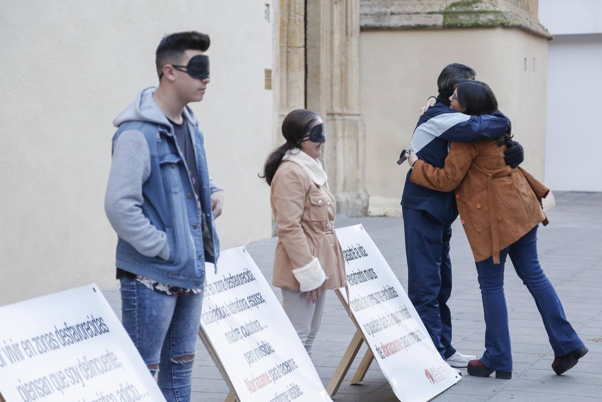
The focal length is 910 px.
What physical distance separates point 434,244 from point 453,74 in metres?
0.96

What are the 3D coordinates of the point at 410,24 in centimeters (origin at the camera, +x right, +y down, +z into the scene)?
(170, -275, 1424)

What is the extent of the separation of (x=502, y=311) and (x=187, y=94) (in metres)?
2.59

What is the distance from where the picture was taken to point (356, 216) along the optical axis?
14258mm

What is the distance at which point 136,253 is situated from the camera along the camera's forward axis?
10.4 feet

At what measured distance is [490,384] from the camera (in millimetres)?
5027

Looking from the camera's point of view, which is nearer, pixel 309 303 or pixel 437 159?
pixel 309 303

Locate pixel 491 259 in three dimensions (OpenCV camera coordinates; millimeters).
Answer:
(1049, 321, 5035)

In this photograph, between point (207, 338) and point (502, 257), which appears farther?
point (502, 257)

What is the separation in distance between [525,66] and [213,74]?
6.89 metres

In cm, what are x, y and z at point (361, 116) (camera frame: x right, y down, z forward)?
(98, -135, 1468)

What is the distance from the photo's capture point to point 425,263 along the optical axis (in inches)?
200

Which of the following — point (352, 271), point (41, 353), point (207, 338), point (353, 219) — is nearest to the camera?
point (41, 353)

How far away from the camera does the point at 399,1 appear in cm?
1445

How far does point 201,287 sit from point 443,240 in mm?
2318

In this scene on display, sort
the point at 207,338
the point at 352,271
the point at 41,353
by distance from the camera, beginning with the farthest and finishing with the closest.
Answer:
the point at 352,271 > the point at 207,338 > the point at 41,353

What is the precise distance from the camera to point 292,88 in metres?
12.7

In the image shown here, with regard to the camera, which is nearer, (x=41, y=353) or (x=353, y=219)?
(x=41, y=353)

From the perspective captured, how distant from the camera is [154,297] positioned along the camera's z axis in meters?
3.18

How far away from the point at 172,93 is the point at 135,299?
733 mm

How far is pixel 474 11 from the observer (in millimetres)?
14039

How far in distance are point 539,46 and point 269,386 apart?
1349 cm

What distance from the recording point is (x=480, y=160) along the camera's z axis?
5008mm
